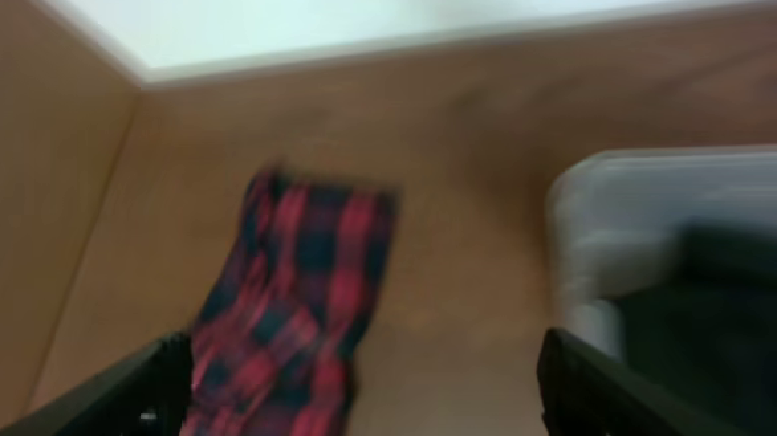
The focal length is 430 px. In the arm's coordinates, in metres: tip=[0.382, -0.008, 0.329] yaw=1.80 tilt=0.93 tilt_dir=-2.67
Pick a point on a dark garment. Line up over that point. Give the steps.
Dark garment: pixel (287, 312)
Where the gripper would land: (468, 388)
Offset right in the picture ≈ -0.181 m
Offset up in the picture ≈ 0.077 m
Picture right, in the arm's axes = (cos(yaw), sin(yaw)) = (cos(1.80), sin(1.80)) = (-0.227, 0.974)
Picture up, in the arm's axes = (-sin(yaw), cos(yaw)) = (-0.974, -0.227)
Move = offset right × picture right + offset up × picture up = -0.181 × (-0.227, 0.974) + 0.077 × (-0.974, -0.227) = (-0.034, -0.194) m
Target = tip + move = (0.382, -0.008) + (-0.034, -0.194) = (0.348, -0.202) m
Distance to move = √((-0.034)² + (-0.194)²) = 0.197 m
Already lined up (within 0.02 m)? 0.197 ≥ 0.02, so no
